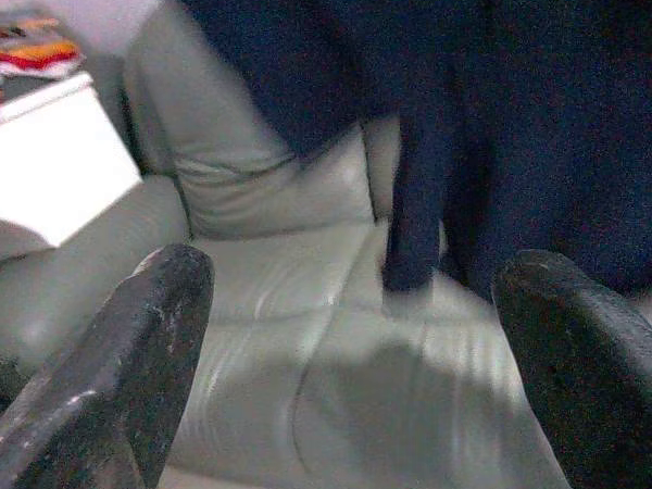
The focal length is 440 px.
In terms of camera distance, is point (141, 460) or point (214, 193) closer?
point (141, 460)

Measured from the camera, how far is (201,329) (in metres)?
0.089

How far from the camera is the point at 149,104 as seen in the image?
101.0 centimetres

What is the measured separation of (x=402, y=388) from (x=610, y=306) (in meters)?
0.506

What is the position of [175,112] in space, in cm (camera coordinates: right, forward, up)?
(-33.5, 97.7, 29.4)

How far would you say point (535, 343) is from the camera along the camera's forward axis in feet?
0.275

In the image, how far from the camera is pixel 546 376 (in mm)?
80

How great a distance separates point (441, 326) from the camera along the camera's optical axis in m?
0.601

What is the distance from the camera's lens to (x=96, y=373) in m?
0.058

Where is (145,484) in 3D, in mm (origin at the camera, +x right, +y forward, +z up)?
(-27, 64, -35)

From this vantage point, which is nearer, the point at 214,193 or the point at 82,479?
the point at 82,479

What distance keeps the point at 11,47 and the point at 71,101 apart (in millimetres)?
334

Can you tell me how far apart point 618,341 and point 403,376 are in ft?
1.700

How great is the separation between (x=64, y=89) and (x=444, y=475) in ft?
3.493

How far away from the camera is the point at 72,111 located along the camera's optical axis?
1007 mm

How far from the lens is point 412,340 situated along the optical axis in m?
0.595

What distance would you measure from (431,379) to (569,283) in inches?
19.40

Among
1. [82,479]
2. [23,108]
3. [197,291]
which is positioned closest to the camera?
[82,479]

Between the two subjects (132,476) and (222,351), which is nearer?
(132,476)

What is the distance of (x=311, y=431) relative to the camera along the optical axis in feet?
1.894

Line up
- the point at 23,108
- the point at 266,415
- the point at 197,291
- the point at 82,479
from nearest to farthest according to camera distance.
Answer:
the point at 82,479, the point at 197,291, the point at 266,415, the point at 23,108

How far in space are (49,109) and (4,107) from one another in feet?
0.292

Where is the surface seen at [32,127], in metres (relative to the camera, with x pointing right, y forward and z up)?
(-0.615, 0.915, 0.245)
